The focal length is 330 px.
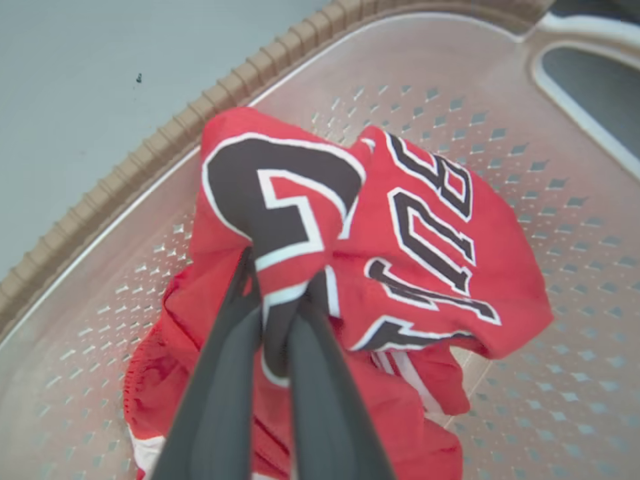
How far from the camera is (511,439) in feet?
0.633

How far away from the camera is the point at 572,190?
6.54 inches

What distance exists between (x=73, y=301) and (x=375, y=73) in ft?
0.579

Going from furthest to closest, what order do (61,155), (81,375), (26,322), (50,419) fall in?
(61,155), (81,375), (50,419), (26,322)

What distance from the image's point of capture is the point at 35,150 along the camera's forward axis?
251 mm

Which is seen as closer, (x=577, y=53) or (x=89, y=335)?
(x=577, y=53)

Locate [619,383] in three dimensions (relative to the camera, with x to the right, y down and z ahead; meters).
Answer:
(0.141, 0.068, 0.166)

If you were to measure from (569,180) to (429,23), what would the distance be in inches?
3.87

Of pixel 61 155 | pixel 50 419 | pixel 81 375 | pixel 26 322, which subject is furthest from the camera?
pixel 61 155

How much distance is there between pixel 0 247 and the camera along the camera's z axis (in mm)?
237

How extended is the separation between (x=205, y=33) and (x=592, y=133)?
29.8cm

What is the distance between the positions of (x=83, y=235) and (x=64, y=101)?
0.238m

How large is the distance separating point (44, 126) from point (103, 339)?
0.706 feet

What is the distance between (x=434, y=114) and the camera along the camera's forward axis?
18.1cm

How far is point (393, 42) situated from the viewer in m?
0.144

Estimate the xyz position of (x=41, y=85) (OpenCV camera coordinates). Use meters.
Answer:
(-0.253, -0.142, 0.258)

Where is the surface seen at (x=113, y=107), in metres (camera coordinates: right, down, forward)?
(-0.182, -0.119, 0.264)

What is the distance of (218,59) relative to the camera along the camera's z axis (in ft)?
0.921

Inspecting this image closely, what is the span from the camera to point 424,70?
0.159 m

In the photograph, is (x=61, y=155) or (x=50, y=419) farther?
(x=61, y=155)

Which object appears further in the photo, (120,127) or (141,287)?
(120,127)

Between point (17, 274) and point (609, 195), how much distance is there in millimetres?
241

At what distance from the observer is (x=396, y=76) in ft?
0.540
